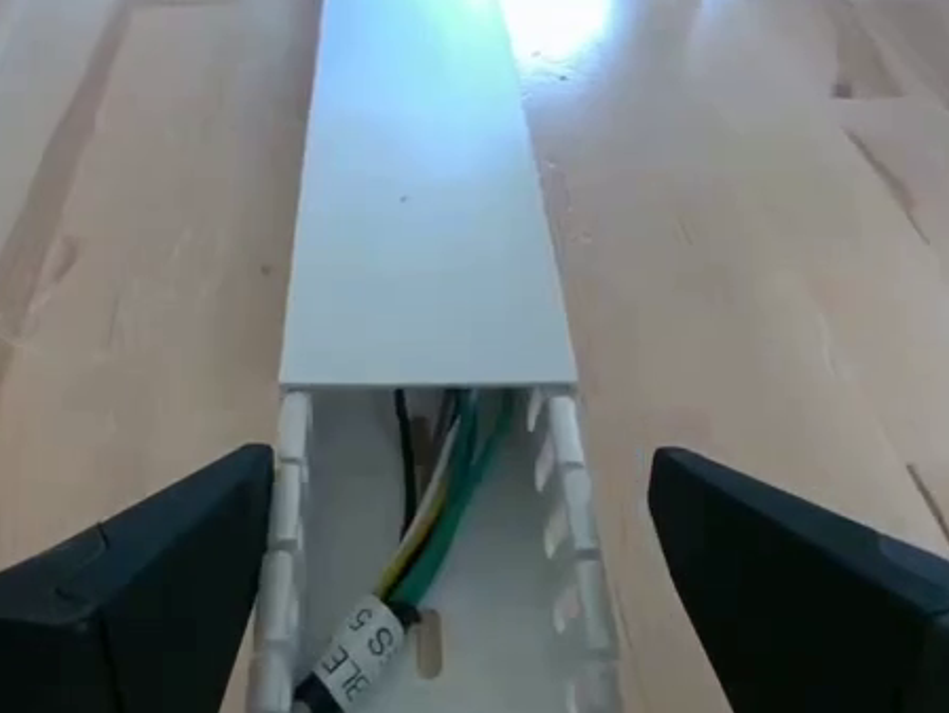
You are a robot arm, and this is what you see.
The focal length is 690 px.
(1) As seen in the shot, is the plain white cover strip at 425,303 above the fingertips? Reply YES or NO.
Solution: YES
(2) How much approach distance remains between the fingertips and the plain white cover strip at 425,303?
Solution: 0.9 inches
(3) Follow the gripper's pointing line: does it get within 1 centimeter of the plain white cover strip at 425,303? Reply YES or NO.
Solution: NO
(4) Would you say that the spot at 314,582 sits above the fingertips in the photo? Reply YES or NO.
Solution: NO
